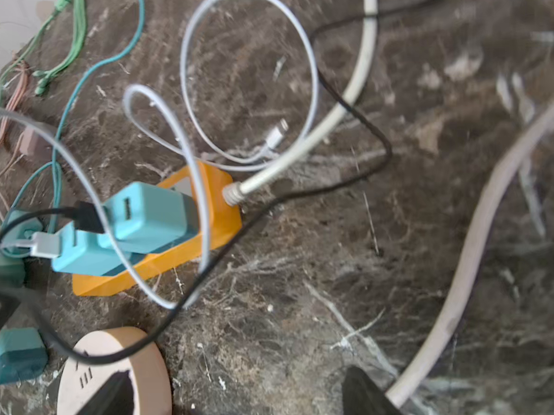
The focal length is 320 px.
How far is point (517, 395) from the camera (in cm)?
12.5
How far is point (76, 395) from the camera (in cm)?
23.9
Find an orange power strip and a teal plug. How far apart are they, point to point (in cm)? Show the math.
Orange power strip: pixel (89, 285), depth ≈ 25.6 cm
Teal plug: pixel (16, 352), depth ≈ 30.5 cm
Difference across the image ≈ 11.8 cm
Depth difference = 30.5 - 25.6 = 4.9 cm
Total distance = √(difference across the image² + depth difference²) = √(11.8² + 4.9²) = 12.8 cm
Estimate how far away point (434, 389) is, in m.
0.14
